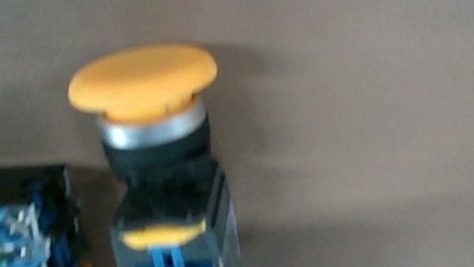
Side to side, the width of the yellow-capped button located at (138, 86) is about 1.4 inches.
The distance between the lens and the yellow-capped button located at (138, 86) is 5.7 inches.
